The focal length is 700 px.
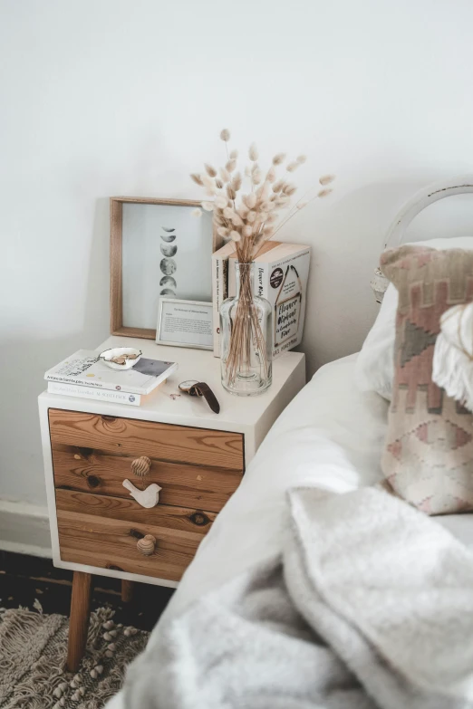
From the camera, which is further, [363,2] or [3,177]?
[3,177]

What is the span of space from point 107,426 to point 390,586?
2.47ft

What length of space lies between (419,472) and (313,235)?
0.73 m

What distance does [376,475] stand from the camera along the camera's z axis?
989mm

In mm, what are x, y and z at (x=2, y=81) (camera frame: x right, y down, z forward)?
(-537, -625, 1601)

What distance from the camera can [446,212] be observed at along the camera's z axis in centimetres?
140

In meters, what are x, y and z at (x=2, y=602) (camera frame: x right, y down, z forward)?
(-0.57, 0.60, 1.69)

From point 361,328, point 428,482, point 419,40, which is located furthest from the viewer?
point 361,328

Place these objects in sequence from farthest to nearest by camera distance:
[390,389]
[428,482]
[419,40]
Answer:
[419,40] > [390,389] > [428,482]

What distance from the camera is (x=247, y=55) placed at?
1.42m

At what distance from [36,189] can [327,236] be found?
70cm

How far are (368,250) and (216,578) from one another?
913 millimetres

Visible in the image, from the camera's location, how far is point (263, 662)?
62cm

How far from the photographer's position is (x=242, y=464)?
1.26 meters

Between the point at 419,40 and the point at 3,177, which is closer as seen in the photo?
the point at 419,40

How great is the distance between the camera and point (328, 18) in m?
1.35

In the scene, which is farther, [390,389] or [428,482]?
[390,389]

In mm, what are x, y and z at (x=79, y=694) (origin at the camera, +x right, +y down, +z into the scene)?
(-322, 697, 1432)

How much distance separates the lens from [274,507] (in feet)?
2.81

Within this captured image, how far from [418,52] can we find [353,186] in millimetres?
273

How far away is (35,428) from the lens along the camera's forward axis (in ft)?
6.15

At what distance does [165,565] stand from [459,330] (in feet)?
2.61

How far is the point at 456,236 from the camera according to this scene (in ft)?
4.64
